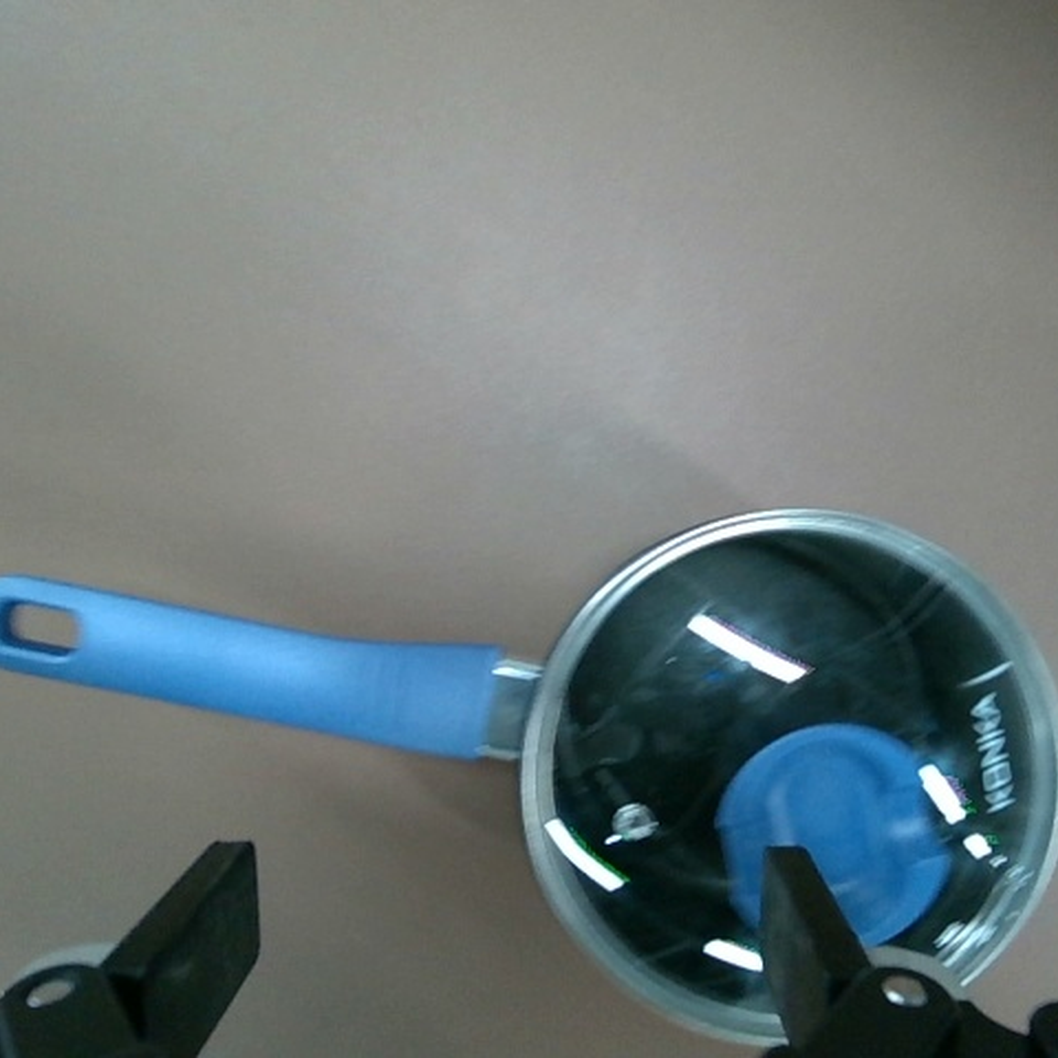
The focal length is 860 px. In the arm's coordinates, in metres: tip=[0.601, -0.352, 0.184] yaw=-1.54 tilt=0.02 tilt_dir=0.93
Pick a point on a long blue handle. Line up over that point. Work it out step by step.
Long blue handle: pixel (252, 673)
Where the gripper would land: (541, 709)
Error right in the image ≈ -0.089 m
Error up in the image ≈ 0.016 m
Image right, in the arm's axes = (cos(yaw), sin(yaw)) = (cos(-1.54), sin(-1.54)) = (0.031, -1.000)
Image up, in the arm's axes = (-sin(yaw), cos(yaw)) = (1.000, 0.031)
Move = error right × image right + error up × image up = -0.089 × (0.031, -1.000) + 0.016 × (1.000, 0.031) = (0.013, 0.089) m
Target = tip + move = (0.601, -0.352) + (0.013, 0.089) = (0.614, -0.263) m
Distance to move = √(0.013² + 0.089²) = 0.090 m
Already lined up (within 0.02 m)? 0.090 ≥ 0.02, so no
